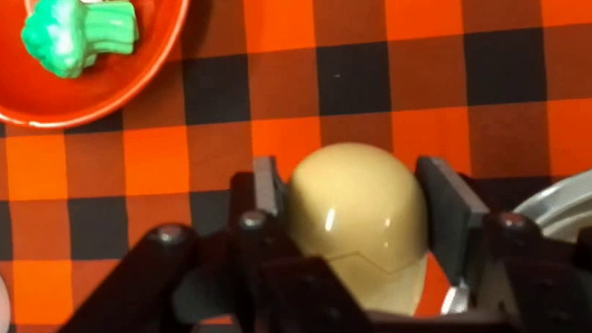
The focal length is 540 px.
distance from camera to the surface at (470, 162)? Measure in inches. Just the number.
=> 12.3
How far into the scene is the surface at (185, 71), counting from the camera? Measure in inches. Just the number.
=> 12.7
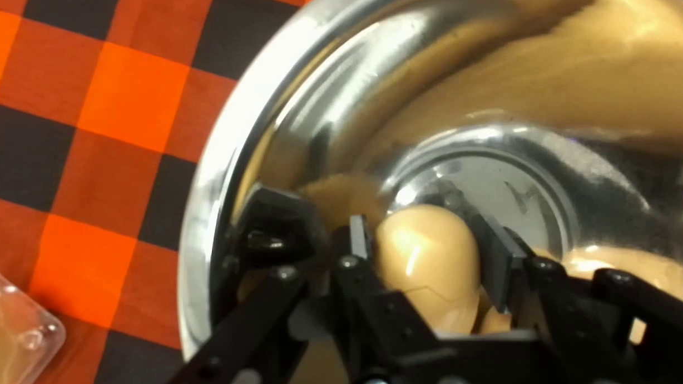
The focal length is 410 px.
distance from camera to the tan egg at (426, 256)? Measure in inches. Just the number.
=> 5.7
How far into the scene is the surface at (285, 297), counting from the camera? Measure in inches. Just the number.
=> 4.2
